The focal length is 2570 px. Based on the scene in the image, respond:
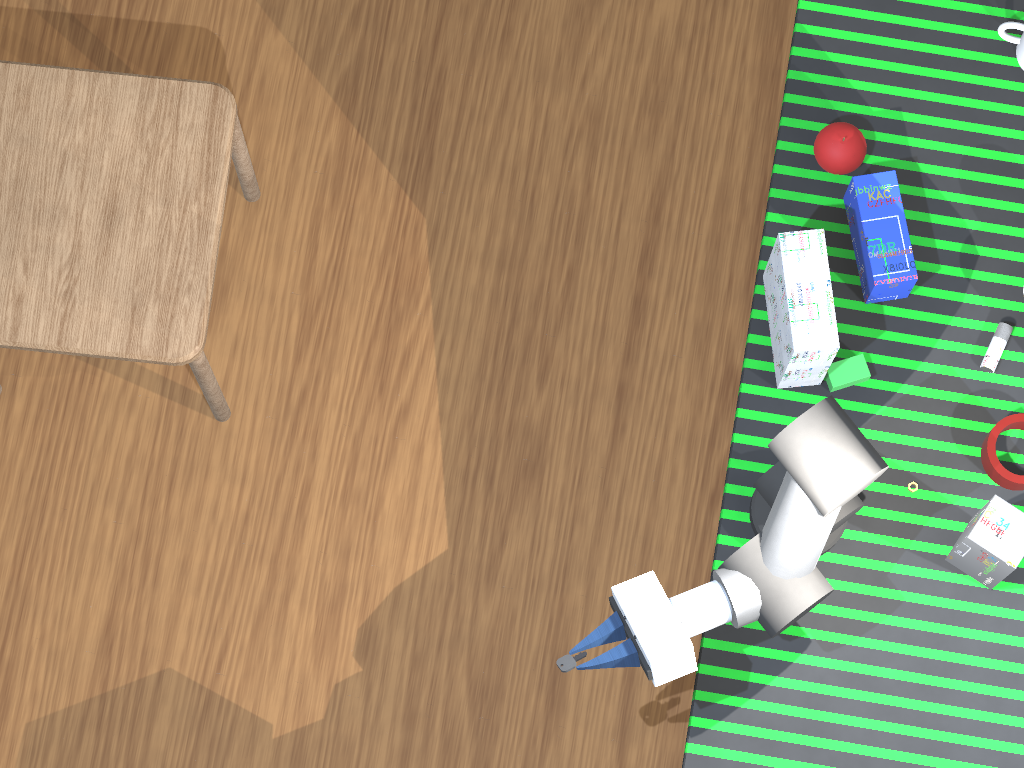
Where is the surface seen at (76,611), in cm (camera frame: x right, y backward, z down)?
(-70.3, -414.1, 36.7)

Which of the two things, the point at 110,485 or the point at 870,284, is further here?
the point at 110,485

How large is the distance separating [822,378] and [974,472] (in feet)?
0.82

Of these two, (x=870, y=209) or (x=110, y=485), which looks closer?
(x=870, y=209)

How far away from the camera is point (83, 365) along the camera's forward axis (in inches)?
166.82

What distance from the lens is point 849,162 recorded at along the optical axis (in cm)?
360.5

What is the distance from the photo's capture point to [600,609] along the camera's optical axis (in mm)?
4147

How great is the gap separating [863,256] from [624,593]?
0.65m

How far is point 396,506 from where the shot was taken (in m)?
4.18

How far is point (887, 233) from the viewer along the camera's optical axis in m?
3.54

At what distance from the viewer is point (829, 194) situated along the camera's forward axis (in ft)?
11.98

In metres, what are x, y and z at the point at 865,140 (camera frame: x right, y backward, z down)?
(0.500, -3.630, -0.345)

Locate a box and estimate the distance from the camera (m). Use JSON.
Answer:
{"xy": [990, 543], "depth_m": 3.358}

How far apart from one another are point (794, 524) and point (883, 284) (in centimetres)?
51.0

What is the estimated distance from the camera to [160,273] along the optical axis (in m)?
3.80

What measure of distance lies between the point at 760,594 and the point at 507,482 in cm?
104.5

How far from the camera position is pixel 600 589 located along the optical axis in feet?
13.63
